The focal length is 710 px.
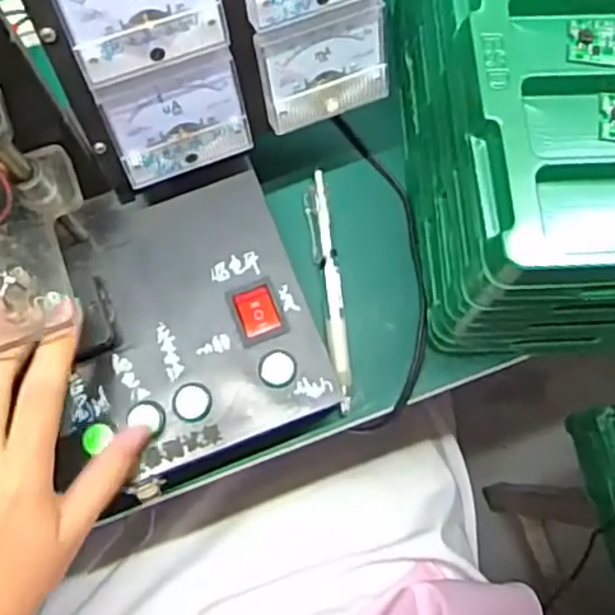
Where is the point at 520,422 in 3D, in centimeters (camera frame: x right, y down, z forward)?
(31.7, 16.9, 109.0)

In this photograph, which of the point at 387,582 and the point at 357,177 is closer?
the point at 357,177

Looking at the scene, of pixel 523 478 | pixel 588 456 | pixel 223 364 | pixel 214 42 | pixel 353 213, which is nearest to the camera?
pixel 214 42

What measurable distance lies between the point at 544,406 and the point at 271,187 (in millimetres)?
755

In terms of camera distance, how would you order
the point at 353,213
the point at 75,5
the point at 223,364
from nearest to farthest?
the point at 75,5, the point at 223,364, the point at 353,213

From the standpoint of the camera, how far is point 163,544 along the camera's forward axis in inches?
24.10

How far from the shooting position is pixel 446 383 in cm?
41.4

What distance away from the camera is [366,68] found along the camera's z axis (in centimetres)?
35.3

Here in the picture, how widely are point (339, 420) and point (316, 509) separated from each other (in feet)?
0.77

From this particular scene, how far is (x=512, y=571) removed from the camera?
3.491 feet

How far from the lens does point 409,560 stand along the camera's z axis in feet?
1.91

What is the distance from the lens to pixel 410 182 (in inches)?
17.33

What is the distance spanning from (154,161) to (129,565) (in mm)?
390

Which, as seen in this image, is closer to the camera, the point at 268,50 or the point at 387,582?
the point at 268,50

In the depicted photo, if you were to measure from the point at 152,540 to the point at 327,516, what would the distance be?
148 millimetres

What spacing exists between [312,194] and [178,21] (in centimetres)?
16.2

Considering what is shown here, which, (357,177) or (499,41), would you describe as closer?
(499,41)

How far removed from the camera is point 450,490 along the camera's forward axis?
2.035 ft

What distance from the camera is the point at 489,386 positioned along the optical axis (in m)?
1.11

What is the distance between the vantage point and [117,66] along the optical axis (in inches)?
11.59

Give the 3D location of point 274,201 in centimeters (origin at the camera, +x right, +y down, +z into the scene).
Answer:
(-2.0, -6.5, 43.2)

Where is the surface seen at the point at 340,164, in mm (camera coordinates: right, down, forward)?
(20, -89, 438)

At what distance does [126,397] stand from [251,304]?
77 mm
